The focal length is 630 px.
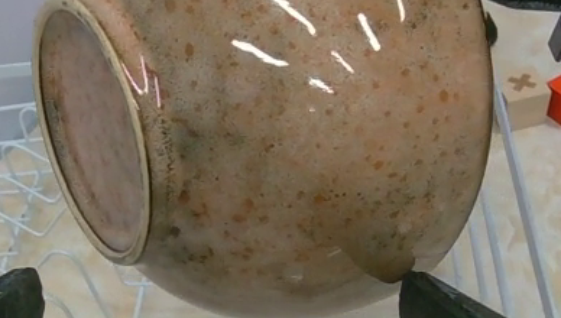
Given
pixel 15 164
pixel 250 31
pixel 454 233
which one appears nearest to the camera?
pixel 250 31

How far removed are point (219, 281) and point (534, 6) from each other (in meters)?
0.096

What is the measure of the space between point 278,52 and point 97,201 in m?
0.068

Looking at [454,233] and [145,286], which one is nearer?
[454,233]

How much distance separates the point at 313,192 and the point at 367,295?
3.5 centimetres

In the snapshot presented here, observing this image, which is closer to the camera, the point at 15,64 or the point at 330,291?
the point at 330,291

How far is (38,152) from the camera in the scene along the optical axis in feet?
1.741

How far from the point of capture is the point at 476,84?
5.06 inches

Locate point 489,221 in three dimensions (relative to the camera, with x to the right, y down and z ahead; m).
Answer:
(0.122, 0.038, 0.381)

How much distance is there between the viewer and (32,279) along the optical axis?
0.455 ft

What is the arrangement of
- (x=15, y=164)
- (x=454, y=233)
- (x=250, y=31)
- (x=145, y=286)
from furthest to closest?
(x=15, y=164), (x=145, y=286), (x=454, y=233), (x=250, y=31)

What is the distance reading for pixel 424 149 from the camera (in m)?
0.125

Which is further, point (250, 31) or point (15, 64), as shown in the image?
point (15, 64)

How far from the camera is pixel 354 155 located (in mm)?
122

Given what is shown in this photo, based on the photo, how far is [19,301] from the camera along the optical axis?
127 mm

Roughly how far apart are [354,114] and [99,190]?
0.071 meters

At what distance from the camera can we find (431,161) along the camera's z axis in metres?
0.127

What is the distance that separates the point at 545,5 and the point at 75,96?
0.113m

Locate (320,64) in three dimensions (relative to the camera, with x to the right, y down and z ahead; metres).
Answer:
(0.007, -0.017, 0.119)

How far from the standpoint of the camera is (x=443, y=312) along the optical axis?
122mm

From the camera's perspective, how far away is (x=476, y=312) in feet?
0.377

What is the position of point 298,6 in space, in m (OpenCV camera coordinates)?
(0.003, -0.028, 0.119)
